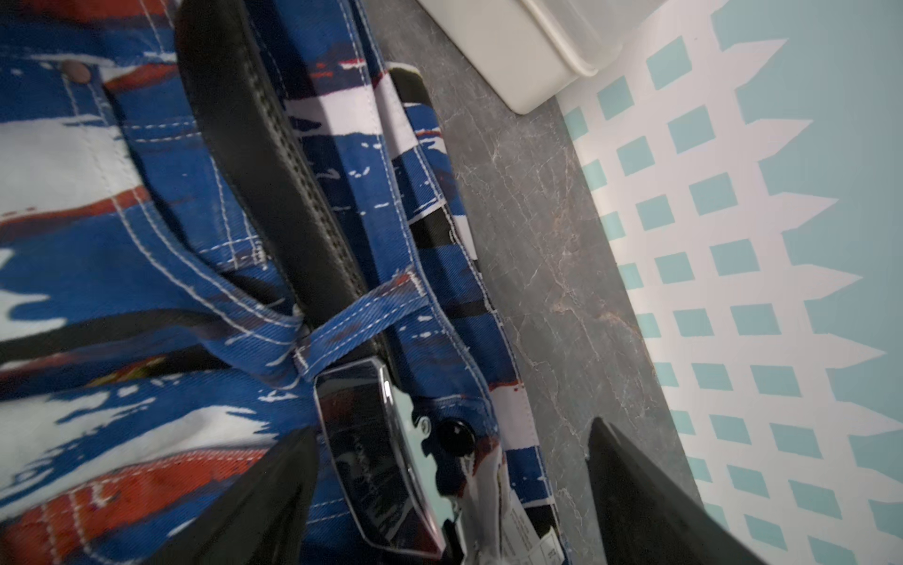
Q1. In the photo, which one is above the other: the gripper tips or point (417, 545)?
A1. The gripper tips

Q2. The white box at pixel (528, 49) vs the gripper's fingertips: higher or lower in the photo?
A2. Higher

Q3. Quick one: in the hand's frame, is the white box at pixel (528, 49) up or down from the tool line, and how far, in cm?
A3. Up 12.7 cm

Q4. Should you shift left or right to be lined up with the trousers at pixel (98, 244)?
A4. Left

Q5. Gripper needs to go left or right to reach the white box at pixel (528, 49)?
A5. Right

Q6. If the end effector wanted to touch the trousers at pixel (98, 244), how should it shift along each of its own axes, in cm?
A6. Left 11.4 cm, up 5.1 cm and forward 3.3 cm

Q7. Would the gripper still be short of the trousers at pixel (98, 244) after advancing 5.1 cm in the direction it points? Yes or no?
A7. No

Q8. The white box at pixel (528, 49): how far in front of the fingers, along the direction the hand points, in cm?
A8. About 23.8 cm

